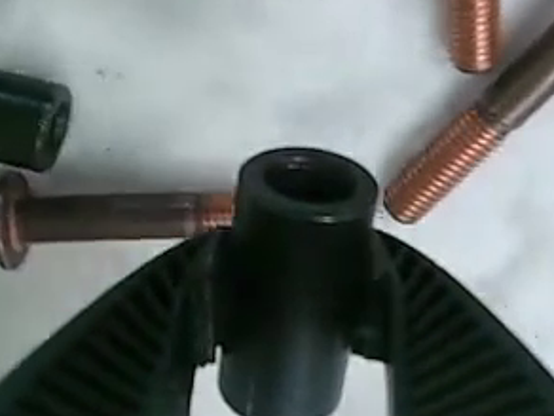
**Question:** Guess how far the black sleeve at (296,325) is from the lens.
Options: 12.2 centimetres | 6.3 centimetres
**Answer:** 12.2 centimetres

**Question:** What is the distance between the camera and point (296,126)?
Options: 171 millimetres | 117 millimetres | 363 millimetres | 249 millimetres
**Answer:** 171 millimetres

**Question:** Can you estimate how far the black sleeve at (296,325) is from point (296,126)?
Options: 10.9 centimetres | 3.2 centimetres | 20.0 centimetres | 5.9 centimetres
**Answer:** 5.9 centimetres

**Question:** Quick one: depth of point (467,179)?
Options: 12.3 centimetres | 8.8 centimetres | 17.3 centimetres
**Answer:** 17.3 centimetres

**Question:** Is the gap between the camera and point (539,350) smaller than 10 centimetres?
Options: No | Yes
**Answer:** No

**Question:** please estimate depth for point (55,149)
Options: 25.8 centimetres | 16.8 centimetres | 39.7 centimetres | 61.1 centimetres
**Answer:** 16.8 centimetres

